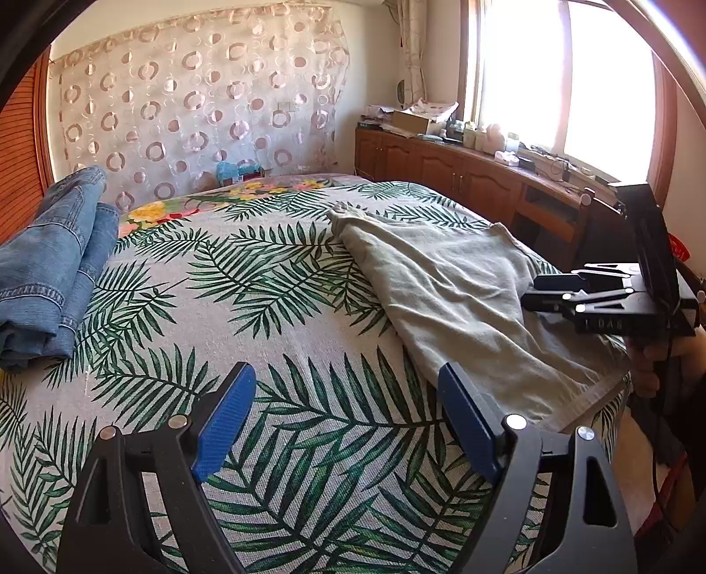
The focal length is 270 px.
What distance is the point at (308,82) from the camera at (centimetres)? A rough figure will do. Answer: 152 centimetres from the camera.
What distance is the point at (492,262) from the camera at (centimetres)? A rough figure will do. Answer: 27 centimetres from the camera.
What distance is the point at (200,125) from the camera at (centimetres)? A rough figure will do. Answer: 139 centimetres from the camera.
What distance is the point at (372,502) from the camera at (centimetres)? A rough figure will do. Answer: 10 centimetres from the camera.
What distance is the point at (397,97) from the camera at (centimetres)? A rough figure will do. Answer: 186 centimetres from the camera.
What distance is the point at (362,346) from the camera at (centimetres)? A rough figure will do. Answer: 18 centimetres from the camera.
